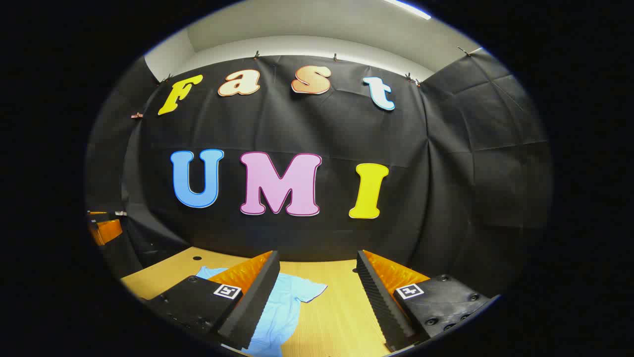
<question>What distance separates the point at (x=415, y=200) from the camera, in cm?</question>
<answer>77.0 cm</answer>
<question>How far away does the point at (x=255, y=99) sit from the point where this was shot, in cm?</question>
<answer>67.2 cm</answer>
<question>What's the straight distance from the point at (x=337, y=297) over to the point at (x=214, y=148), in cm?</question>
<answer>89.5 cm</answer>
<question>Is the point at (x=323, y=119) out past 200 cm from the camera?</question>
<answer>nope</answer>
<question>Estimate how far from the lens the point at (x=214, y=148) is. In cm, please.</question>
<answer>63.5 cm</answer>
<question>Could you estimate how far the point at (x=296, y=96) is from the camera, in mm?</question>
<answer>712 mm</answer>
